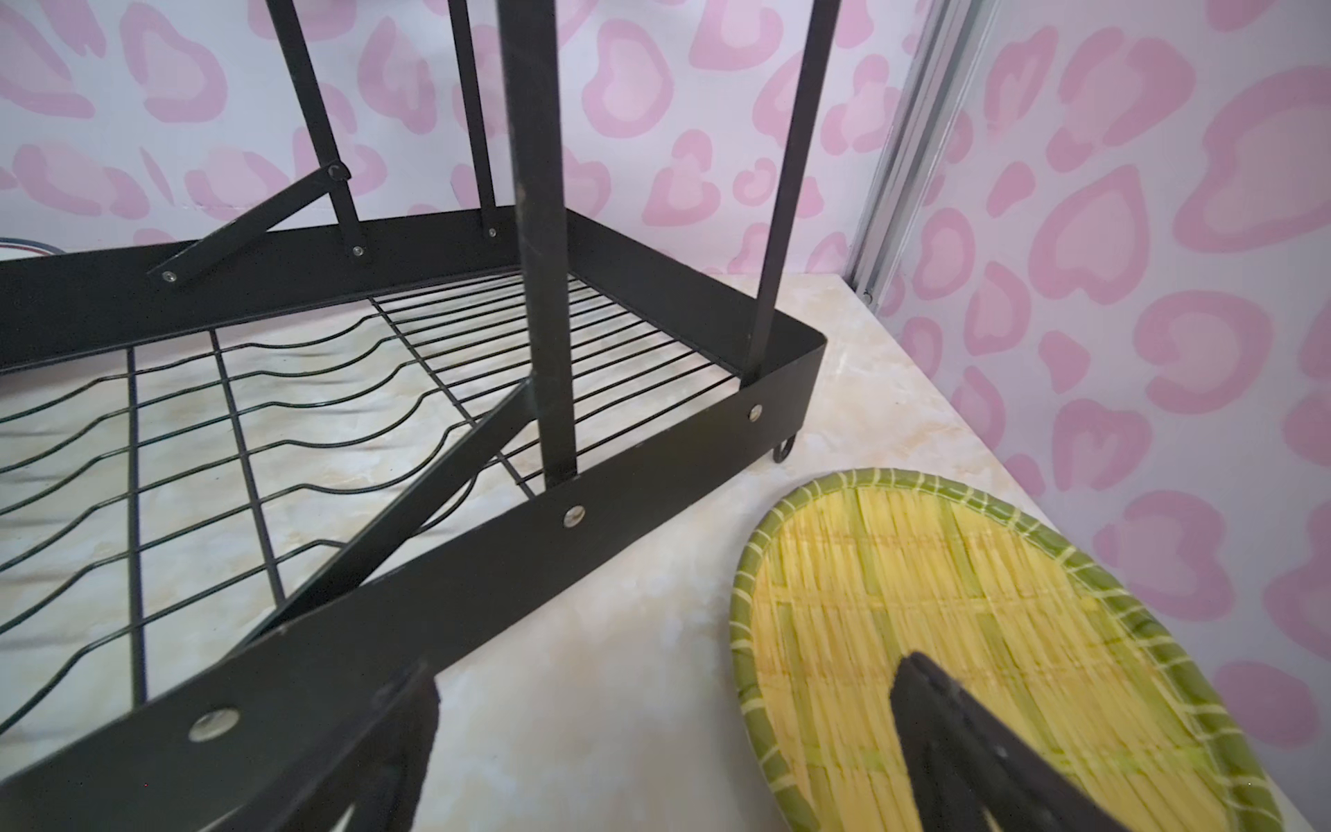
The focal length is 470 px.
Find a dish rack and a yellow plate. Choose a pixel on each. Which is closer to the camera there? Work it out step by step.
Dish rack: at (182, 576), depth: about 18.1 cm
Yellow plate: at (889, 561), depth: about 21.4 cm
Compare the depths: 18.1 < 21.4
Answer: dish rack
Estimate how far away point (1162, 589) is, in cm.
25.9
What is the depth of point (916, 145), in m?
0.391
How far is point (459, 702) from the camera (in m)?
0.171
